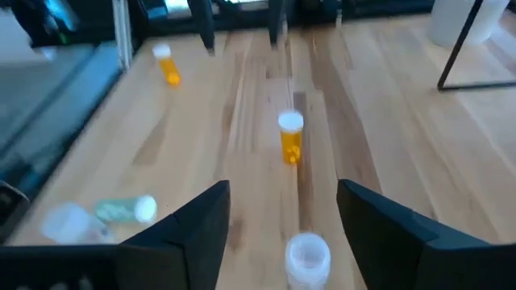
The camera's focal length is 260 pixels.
In this image, the depth of the orange bottle located at 290,137 is roughly 27 centimeters.
To grasp the orange bottle located at 290,137, the jaws have to slide right.
